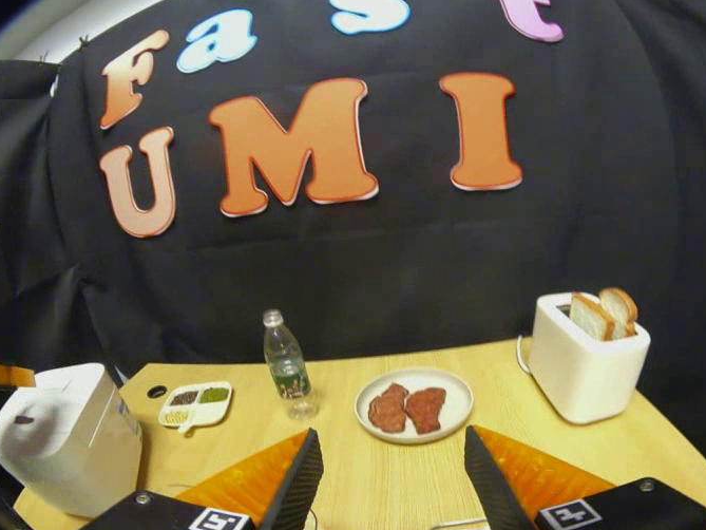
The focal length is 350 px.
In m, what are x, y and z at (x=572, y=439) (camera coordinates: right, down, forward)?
(0.314, 0.285, 0.349)

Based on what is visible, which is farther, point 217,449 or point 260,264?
point 260,264

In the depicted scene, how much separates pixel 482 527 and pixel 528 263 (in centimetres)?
57.6

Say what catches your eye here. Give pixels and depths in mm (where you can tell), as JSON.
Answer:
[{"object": "toaster", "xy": [588, 366], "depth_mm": 343}, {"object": "sectioned dish", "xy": [195, 404], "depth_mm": 594}, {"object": "water bottle", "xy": [285, 361]}, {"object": "cooker", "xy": [65, 435]}, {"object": "wooden table", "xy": [382, 477], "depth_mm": 374}]

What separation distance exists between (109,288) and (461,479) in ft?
3.708

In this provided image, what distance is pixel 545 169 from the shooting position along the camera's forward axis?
580 mm

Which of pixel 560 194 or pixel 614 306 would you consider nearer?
pixel 614 306

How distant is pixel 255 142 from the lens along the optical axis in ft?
2.145

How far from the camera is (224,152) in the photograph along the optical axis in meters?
0.678

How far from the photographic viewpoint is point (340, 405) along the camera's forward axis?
567 mm

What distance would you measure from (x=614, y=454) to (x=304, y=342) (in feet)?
2.339

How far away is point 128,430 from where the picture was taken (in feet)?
1.350

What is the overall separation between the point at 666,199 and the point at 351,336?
87.3 cm

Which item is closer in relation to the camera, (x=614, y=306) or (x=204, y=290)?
(x=614, y=306)

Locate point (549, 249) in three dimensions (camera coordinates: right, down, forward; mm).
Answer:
(414, -43, 629)

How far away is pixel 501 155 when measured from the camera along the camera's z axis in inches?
23.15

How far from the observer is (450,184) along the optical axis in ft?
2.051

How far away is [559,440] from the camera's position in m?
0.357
